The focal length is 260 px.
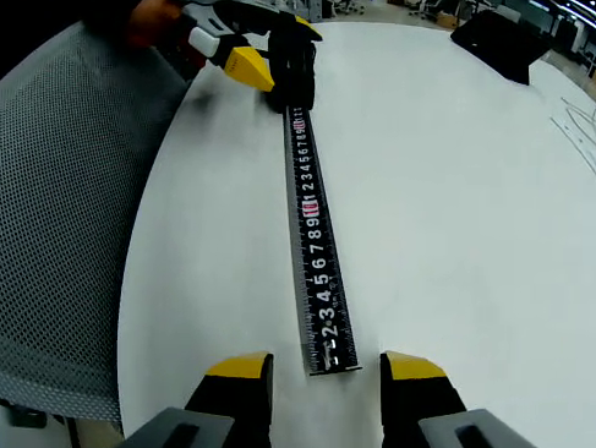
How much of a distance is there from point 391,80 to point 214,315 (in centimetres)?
33.4

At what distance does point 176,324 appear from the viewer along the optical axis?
0.148 meters

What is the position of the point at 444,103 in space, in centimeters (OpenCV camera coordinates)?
(17.6, -15.1, 25.7)

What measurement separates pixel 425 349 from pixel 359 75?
1.071 feet

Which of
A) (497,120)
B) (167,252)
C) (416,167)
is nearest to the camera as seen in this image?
(167,252)

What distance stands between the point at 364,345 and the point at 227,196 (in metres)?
0.148

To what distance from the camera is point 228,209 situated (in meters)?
0.194

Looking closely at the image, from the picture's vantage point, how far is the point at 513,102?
0.884 ft

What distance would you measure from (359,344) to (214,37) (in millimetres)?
260

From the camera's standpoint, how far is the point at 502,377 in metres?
0.103

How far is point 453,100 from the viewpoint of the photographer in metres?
0.261

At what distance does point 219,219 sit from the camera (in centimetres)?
19.0

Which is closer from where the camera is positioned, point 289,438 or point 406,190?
point 289,438

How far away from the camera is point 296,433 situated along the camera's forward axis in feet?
0.352

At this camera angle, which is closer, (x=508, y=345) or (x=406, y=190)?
(x=508, y=345)

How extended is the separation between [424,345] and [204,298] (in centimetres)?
13.9

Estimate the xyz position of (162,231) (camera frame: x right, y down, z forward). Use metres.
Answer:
(-0.110, 0.006, 0.191)

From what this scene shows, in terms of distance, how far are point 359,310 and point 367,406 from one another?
0.058 m

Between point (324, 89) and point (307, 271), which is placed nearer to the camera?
point (307, 271)

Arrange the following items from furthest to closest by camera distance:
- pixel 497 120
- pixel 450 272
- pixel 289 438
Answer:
pixel 497 120
pixel 450 272
pixel 289 438

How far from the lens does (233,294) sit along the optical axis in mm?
157

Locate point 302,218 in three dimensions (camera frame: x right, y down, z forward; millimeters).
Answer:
(3, -4, 165)

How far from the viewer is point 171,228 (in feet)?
0.628
